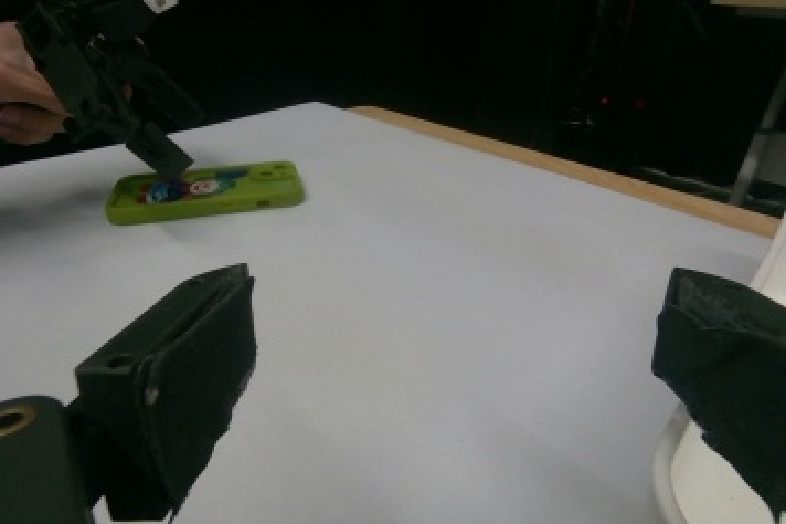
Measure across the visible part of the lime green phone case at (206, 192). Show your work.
True span ≈ 14.9 cm
Edges: (110, 202), (301, 183)
Span in the image = √((301 − 110)² + (202 − 183)²) = 192 px
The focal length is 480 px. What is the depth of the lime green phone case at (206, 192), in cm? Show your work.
Depth = focal length × true span / span in the image = 480 × 14.9 / 192 = 37.2 cm
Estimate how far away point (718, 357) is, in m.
0.076
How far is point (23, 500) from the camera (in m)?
0.048
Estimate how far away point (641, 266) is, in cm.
32.6
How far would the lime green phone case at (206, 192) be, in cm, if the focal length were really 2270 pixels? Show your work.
Depth = focal length × true span / span in the image = 2270 × 14.9 / 192 = 176.2 cm
